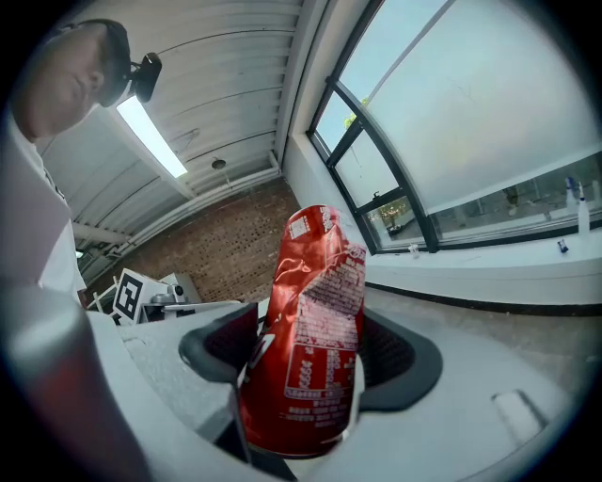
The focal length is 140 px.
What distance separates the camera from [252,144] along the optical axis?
6.558 ft

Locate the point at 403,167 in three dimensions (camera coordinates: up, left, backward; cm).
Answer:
(63.2, -86.8, -103.8)

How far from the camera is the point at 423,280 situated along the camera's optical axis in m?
1.004

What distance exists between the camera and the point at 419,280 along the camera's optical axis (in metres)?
1.054

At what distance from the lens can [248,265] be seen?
2.483m

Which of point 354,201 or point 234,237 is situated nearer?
point 354,201

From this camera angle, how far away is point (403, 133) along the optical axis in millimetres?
891

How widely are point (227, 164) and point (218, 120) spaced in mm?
902

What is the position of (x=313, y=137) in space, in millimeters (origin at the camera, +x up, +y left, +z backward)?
(1526, -121, -1900)

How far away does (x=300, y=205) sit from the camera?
2860 millimetres

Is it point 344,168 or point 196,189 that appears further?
point 196,189

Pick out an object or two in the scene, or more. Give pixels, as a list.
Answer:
- can (308, 348)

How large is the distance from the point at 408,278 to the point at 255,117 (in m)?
2.623

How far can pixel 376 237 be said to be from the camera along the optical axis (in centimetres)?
180.5

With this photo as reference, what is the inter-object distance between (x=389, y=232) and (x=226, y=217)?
2.689 m

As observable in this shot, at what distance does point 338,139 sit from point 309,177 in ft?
2.163

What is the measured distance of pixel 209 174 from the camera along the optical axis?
2.091 m

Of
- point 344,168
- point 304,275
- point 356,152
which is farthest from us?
point 344,168
